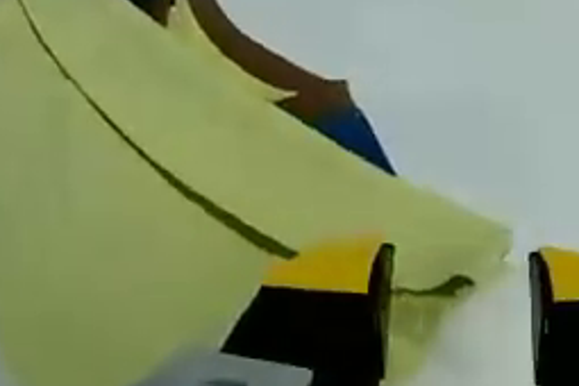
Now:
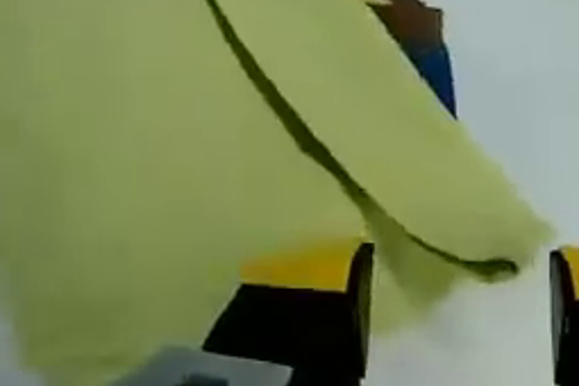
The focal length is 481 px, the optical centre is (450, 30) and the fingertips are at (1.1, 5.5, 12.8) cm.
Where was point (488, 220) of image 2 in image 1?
[441, 248]
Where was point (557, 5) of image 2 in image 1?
[455, 26]
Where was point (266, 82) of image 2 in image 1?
[206, 202]
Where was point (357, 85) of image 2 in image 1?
[288, 174]
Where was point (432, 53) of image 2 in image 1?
[347, 121]
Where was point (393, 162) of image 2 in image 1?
[343, 227]
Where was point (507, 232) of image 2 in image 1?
[462, 253]
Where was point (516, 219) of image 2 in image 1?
[471, 237]
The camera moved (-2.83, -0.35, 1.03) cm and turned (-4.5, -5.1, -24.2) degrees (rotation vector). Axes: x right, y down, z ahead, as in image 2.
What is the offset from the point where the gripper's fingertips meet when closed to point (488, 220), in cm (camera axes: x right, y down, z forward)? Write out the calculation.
Match in image 1: (441, 248)
Lens distortion: too large to triangulate
Depth ≈ 16.5 cm
Right of the camera ≈ 1.4 cm
Down from the camera ≈ 6.9 cm
Offset = (right, down, depth) - fingertips = (1.4, 6.9, 16.5) - (1.1, 5.5, 12.8) = (0.3, 1.4, 3.7) cm
If I closed now, would that point be between the fingertips? no
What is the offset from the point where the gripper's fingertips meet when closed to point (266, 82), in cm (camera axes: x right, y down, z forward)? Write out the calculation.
Match in image 1: (206, 202)
Lens distortion: too large to triangulate
Depth ≈ 16.4 cm
Right of the camera ≈ -6.6 cm
Down from the camera ≈ 1.9 cm
Offset = (right, down, depth) - fingertips = (-6.6, 1.9, 16.4) - (1.1, 5.5, 12.8) = (-7.7, -3.6, 3.6) cm
If I closed now, would that point be between the fingertips? no
